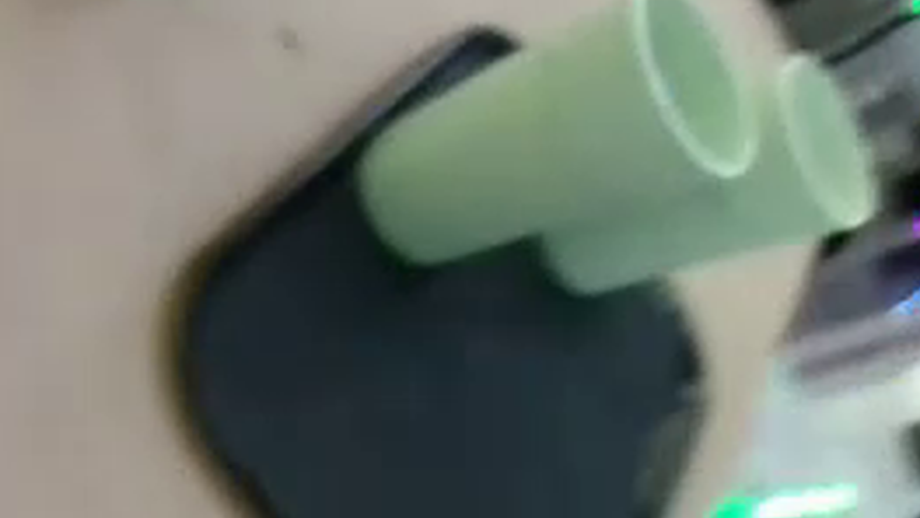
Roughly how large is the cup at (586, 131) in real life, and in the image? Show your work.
Physical span ≈ 17.1 cm
Endpoints: (381, 240), (725, 58)
Span in pixels = √((725 − 381)² + (240 − 58)²) = 389 px
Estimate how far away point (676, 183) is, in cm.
50.0
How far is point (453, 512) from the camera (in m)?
0.56
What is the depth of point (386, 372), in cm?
54.6
